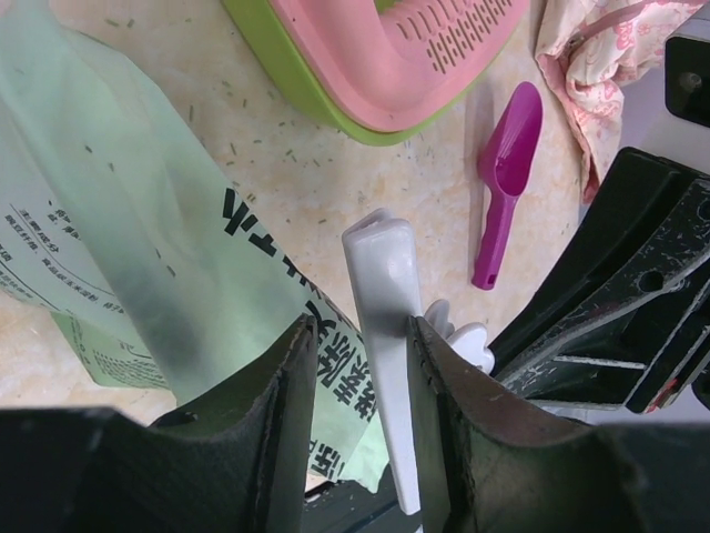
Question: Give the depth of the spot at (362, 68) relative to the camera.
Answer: around 11 inches

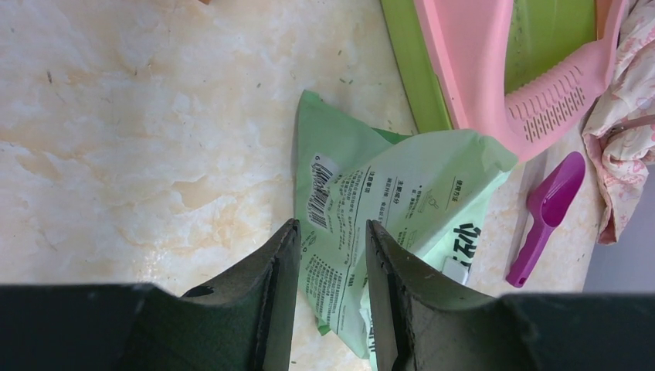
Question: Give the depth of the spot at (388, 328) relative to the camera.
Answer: around 3 inches

